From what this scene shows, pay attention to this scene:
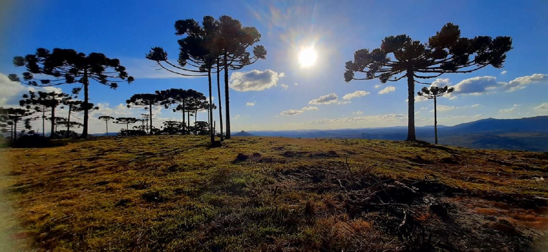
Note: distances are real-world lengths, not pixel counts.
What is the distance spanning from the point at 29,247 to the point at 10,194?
4192mm

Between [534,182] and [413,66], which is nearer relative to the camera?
[534,182]

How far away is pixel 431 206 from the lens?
3.86 metres

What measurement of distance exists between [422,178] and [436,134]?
938 inches

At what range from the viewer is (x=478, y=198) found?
4496mm

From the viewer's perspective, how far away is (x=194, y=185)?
18.7ft

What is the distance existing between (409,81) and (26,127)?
5505cm

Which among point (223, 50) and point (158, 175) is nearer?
point (158, 175)

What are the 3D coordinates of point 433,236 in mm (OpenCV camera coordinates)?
(2419, 1682, 3008)

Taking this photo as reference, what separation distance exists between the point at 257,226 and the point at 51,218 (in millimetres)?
4098

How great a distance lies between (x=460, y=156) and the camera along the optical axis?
1112 centimetres

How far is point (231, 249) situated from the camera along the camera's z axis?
113 inches

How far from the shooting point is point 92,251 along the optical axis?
2.91 metres

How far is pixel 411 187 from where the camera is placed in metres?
4.94

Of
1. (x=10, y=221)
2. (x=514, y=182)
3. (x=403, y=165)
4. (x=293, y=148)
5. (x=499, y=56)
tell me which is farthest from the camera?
(x=499, y=56)

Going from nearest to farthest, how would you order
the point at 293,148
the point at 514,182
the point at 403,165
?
the point at 514,182 → the point at 403,165 → the point at 293,148

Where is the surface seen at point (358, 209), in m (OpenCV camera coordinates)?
(1.74, 1.73, 4.10)

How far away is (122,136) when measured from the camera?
25312 mm

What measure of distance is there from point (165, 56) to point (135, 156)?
8470mm

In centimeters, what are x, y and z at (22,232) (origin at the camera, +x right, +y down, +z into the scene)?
(-427, 181, 335)

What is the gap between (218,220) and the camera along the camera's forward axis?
12.0 feet

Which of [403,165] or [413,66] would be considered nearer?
[403,165]

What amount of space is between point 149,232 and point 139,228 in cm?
31
